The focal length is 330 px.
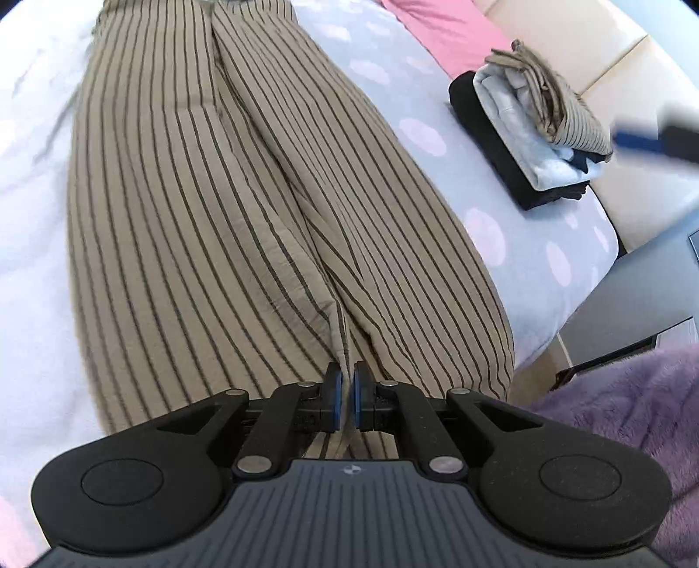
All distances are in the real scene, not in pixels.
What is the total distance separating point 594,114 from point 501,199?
0.68 meters

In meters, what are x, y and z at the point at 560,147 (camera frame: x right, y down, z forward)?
(0.266, -0.187, 0.325)

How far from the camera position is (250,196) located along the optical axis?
201mm

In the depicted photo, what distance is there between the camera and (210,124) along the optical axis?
0.692 feet

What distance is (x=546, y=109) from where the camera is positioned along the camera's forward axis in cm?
30.9

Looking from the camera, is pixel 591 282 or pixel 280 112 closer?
pixel 280 112

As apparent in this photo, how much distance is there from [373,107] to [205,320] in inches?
10.63

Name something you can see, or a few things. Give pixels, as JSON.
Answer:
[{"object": "purple fuzzy sleeve", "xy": [633, 401]}]

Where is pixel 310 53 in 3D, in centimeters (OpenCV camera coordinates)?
(-4.9, -27.7, 30.0)

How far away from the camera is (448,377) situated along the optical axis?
229 millimetres

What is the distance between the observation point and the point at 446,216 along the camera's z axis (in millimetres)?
279

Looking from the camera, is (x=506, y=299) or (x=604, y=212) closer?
(x=506, y=299)

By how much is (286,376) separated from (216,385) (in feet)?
0.13

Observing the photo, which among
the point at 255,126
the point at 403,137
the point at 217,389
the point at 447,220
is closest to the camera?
the point at 217,389

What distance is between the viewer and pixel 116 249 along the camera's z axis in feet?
0.51

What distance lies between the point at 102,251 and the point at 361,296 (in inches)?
6.62

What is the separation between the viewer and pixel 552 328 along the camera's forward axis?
34.1 centimetres

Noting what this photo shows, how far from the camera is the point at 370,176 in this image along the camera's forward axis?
0.862ft
